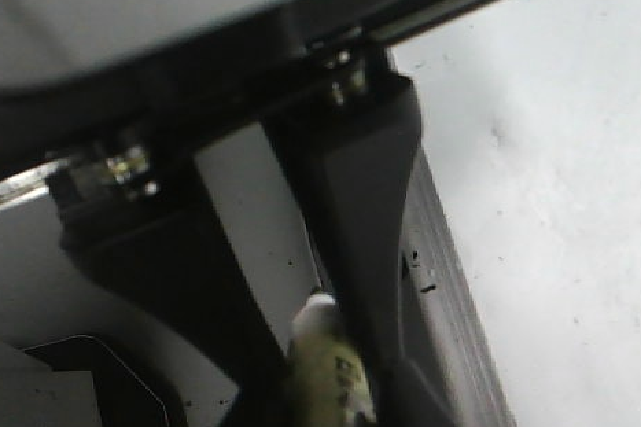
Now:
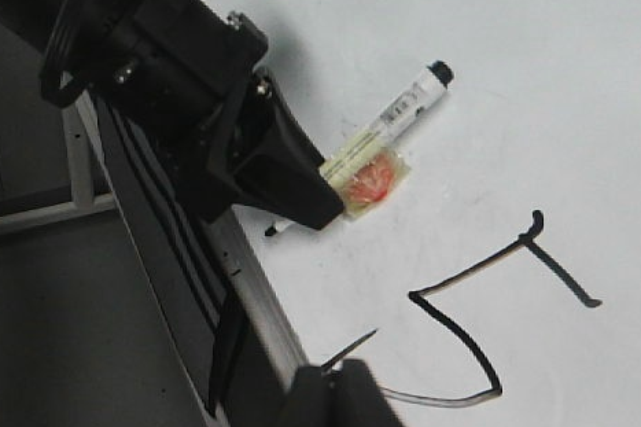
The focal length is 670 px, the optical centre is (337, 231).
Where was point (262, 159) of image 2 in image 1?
moved
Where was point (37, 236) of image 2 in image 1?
hidden
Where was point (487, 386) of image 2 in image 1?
out of view
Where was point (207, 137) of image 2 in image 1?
moved
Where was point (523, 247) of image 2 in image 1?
out of view
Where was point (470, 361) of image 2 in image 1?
out of view
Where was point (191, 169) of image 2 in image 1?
moved
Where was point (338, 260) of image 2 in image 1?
[611, 323]
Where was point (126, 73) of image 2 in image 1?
moved
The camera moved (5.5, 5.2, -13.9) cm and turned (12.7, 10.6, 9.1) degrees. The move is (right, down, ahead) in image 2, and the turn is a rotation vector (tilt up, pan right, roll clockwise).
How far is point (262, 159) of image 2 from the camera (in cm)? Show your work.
Same point in image 1: it moved, so can't triangulate
Depth by eye: about 31.5 cm
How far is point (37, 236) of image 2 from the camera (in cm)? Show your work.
Same point in image 1: hidden, so can't triangulate
Depth by eye: about 133.8 cm
